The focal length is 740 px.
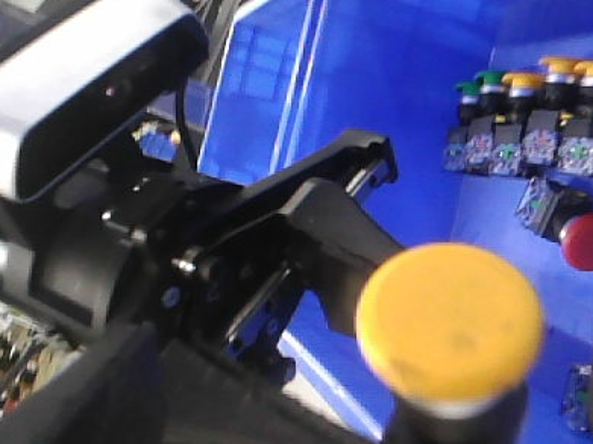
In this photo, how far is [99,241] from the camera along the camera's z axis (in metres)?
0.217

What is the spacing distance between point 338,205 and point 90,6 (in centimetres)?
9.0

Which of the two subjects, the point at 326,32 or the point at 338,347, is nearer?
the point at 338,347

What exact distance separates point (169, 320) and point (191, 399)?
0.097 feet

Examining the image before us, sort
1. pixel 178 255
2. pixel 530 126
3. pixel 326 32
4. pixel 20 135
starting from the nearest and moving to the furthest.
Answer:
pixel 20 135 → pixel 178 255 → pixel 530 126 → pixel 326 32

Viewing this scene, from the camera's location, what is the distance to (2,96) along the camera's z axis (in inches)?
7.62

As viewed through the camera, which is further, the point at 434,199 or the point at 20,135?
the point at 434,199

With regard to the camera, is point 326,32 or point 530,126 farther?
point 326,32

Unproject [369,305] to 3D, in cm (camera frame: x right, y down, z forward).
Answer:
(1.5, 1.8, 15.9)

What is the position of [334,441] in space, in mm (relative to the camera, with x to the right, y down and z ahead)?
(9, 50, 175)

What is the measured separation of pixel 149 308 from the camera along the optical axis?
20.9 cm

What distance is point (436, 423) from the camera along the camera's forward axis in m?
0.159

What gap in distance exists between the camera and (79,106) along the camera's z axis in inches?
7.80

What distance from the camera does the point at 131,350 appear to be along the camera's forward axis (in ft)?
0.347

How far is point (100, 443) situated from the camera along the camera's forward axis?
0.097 metres

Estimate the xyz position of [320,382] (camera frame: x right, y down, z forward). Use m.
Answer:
(0.015, 0.094, 0.450)

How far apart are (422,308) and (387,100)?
481mm

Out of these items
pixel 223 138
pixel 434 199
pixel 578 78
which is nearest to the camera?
pixel 578 78

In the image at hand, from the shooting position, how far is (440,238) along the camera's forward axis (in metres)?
0.646

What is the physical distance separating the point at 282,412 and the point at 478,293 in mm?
57

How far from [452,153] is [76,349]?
43.1 cm

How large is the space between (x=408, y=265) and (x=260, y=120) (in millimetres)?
858

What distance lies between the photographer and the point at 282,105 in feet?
3.325
